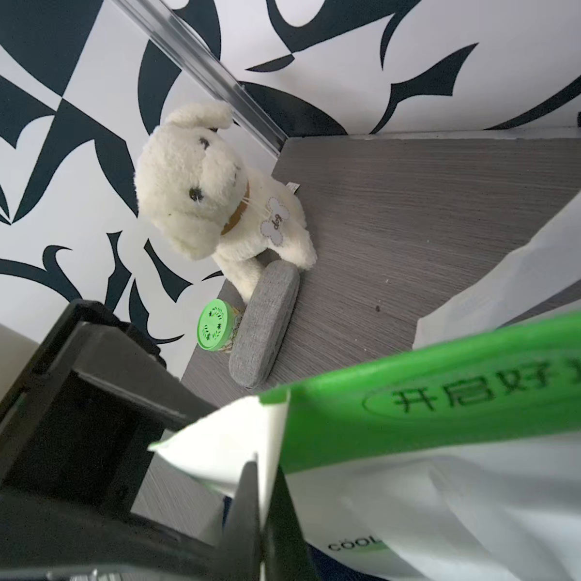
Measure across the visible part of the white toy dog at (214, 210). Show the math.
Real span: about 13.2 cm
Edges: (171, 242), (263, 174)
Apparent span = sqrt((263 - 171)^2 + (242 - 174)^2) = 114 px
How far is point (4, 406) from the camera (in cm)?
12.1
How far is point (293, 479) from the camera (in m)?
0.101
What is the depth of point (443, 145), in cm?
35.1
